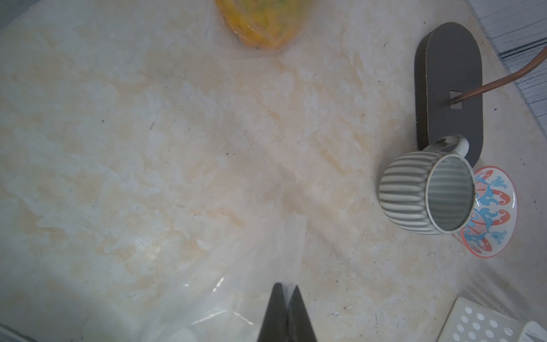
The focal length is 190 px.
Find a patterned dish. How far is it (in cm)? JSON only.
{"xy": [485, 235], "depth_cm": 28.3}
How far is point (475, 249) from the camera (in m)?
0.273
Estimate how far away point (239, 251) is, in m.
0.227
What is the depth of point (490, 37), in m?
0.333
